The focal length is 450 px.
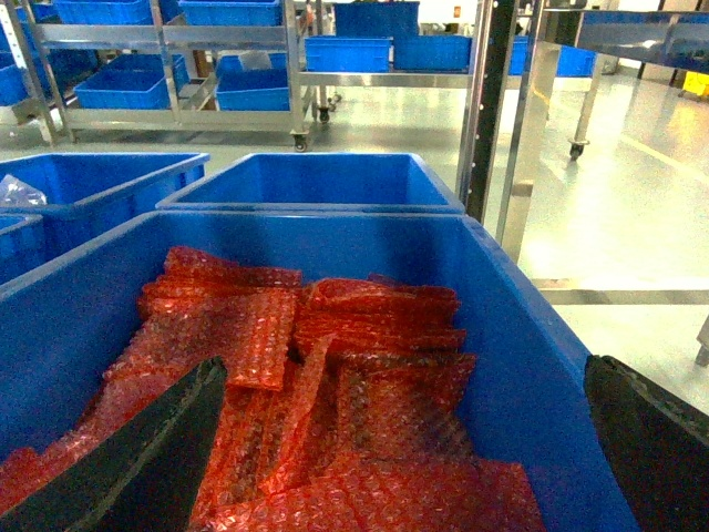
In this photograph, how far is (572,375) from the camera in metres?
0.205

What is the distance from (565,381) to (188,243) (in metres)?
0.393

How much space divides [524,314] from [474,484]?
0.101 meters

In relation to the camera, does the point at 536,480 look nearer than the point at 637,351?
Yes

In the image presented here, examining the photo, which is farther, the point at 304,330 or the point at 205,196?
the point at 205,196

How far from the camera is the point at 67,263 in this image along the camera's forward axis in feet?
1.069

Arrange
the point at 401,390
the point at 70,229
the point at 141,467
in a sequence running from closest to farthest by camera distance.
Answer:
the point at 141,467 < the point at 401,390 < the point at 70,229

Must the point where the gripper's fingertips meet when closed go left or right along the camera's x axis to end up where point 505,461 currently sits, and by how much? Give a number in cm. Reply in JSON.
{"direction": "right", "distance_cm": 8.1}

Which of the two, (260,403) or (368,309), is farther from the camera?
(368,309)

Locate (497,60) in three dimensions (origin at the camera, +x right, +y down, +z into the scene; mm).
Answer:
(202, -321, 657)

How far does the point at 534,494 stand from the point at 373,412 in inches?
4.78

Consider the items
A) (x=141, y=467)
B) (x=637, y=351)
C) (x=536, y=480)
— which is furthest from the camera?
(x=637, y=351)

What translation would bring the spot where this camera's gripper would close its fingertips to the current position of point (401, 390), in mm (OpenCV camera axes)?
(23, 70, 259)

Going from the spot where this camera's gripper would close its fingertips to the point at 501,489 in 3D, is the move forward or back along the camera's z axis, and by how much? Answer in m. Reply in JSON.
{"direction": "forward", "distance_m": 0.130}

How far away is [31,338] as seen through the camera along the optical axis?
289 mm

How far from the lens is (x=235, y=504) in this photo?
220mm

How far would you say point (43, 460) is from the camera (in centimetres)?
27.1

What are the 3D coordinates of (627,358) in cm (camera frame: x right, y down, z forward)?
(57.3, 17.8, 95.4)

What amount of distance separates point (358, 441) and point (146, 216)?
314 millimetres

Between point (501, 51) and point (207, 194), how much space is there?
475 mm

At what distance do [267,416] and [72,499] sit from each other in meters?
0.245

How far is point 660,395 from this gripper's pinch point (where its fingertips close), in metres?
0.051

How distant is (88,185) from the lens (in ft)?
3.042

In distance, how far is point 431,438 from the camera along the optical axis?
0.325 metres

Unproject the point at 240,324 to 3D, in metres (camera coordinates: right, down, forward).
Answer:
(-0.101, 0.040, 0.370)

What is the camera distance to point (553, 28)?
24.07 inches

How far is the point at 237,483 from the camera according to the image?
24.5 cm
